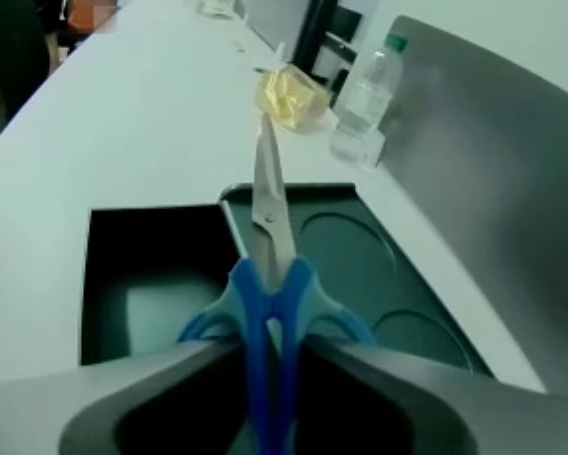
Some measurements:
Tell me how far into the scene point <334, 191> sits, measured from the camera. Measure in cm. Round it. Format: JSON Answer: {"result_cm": 29}
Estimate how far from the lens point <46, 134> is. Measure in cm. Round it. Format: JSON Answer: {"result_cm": 32}
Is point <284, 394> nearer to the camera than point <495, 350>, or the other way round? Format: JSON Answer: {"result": "point <284, 394>"}
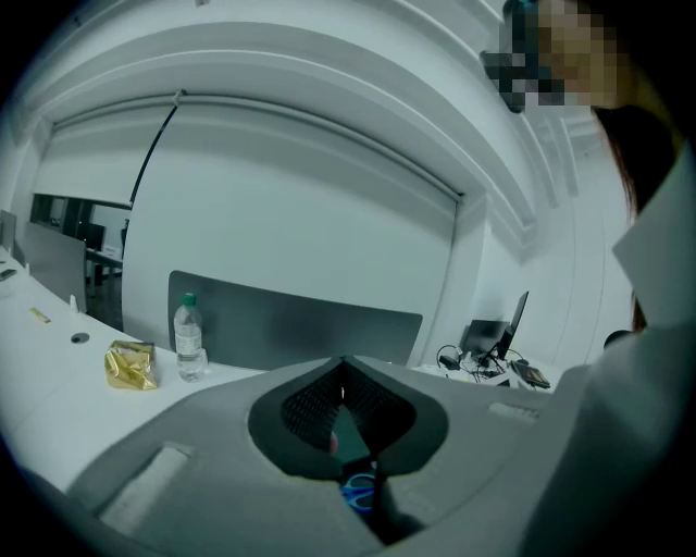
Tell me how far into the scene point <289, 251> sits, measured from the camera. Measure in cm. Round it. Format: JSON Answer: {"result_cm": 66}
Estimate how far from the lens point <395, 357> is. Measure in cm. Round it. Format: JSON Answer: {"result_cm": 57}
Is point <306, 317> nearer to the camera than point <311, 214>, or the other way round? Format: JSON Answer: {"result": "point <306, 317>"}
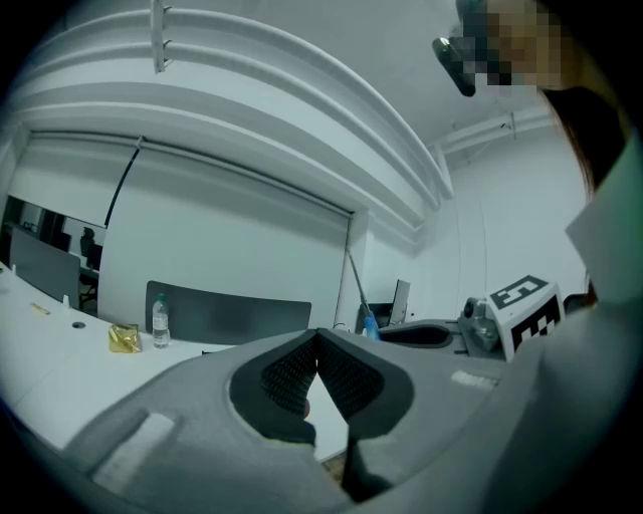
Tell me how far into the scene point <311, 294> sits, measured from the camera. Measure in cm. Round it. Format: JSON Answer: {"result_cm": 116}
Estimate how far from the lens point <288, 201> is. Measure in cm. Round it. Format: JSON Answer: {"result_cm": 109}
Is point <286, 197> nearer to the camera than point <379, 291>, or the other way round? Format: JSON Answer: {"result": "point <286, 197>"}
